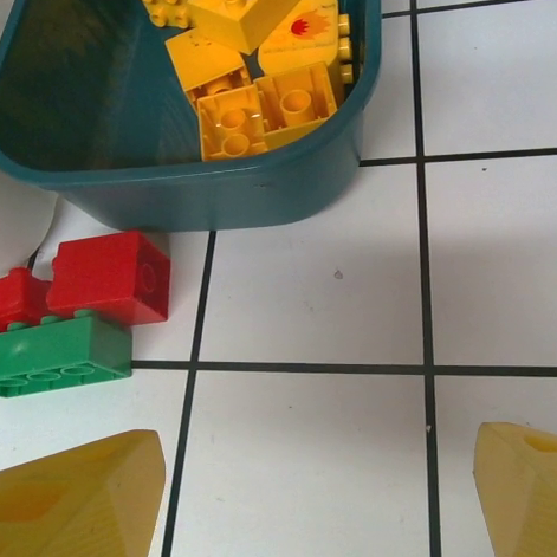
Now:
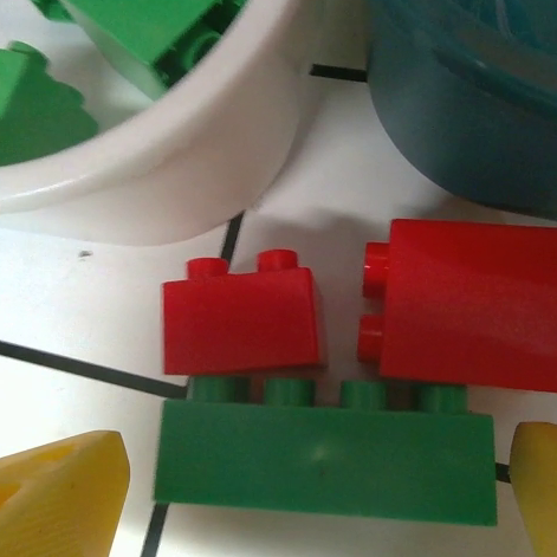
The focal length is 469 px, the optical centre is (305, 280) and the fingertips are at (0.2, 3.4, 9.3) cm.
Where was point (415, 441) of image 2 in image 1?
[59, 333]
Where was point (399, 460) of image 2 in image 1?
[51, 342]
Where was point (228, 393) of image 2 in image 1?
out of view
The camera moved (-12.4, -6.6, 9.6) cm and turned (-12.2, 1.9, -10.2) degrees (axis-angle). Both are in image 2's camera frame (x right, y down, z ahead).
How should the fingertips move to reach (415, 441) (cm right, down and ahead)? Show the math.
In image 1: (59, 333)
Lens distortion: small
Corrected for the turn = (59, 333) rotated by (12.2, -1.9, 10.2) degrees = (40, 186)
Shift in x = 40 - 415 = -375 px
Pixels from centre = 40 - 305 = -265 px
Depth = (focal length × move right - pixels from centre × move ahead) / shift = (469 × (-12.4) - (-265) × 9.6) / (-375) = (-5815.6 - (-2544)) / (-375) = -3271.6 / (-375) = 8.7 cm
Right of the camera = (x - centre x) × depth / focal length = (415 - 305) × 8.7 / 469 = 2.0 cm
Down from the camera = (y - centre y) × depth / focal length = (441 - 280) × 8.7 / 469 = 3.0 cm
From the fingertips = (right, down, depth) - fingertips = (2.0, 3.0, 8.7) - (0.2, 3.4, 9.3) = (1.8, -0.4, -0.6) cm
Between the fingers? yes
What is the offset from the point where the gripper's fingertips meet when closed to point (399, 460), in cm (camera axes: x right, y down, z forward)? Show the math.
In image 1: (51, 342)
Lens distortion: small
Corrected for the turn = (51, 342) rotated by (12.2, -1.9, 10.2) degrees = (31, 194)
Shift in x = 31 - 399 = -368 px
Pixels from centre = 31 - 305 = -274 px
Depth = (focal length × move right - pixels from centre × move ahead) / shift = (469 × (-12.4) - (-274) × 9.6) / (-368) = (-5815.6 - (-2630.4)) / (-368) = -3185.2 / (-368) = 8.7 cm
Right of the camera = (x - centre x) × depth / focal length = (399 - 305) × 8.7 / 469 = 1.7 cm
Down from the camera = (y - centre y) × depth / focal length = (460 - 280) × 8.7 / 469 = 3.3 cm
From the fingertips = (right, down, depth) - fingertips = (1.7, 3.3, 8.7) - (0.2, 3.4, 9.3) = (1.5, -0.1, -0.6) cm
Between the fingers? yes
